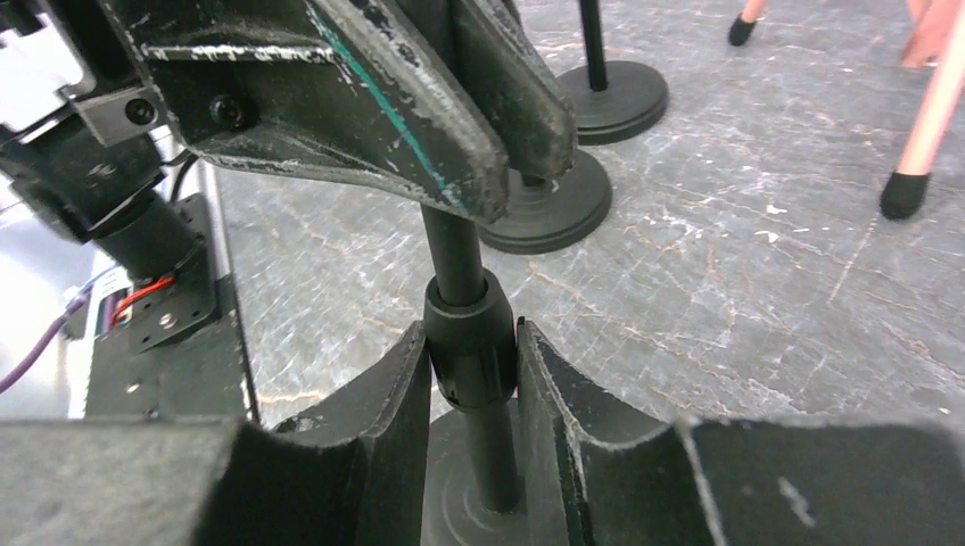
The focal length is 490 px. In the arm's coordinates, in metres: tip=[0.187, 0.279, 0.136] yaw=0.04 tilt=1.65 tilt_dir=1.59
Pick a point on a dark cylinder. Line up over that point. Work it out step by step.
Dark cylinder: at (598, 44)
Going straight down, the gripper lands at: (536, 484)
Offset right in the image ≈ 0.085 m
Offset up in the image ≈ 0.317 m
Image right, in the arm's axes = (cos(yaw), sin(yaw)) = (cos(0.04), sin(0.04)) = (0.999, 0.040)
Image up, in the arm's axes = (-sin(yaw), cos(yaw)) = (-0.040, 0.999)
Move = offset right × image right + offset up × image up = 0.085 × (0.999, 0.040) + 0.317 × (-0.040, 0.999) = (0.072, 0.320) m
New position = tip + move = (0.187, 0.279) + (0.072, 0.320) = (0.259, 0.599) m
Length of the move = √(0.072² + 0.320²) = 0.328 m
Lined up to begin with (within 0.02 m)? 0.328 ≥ 0.02, so no
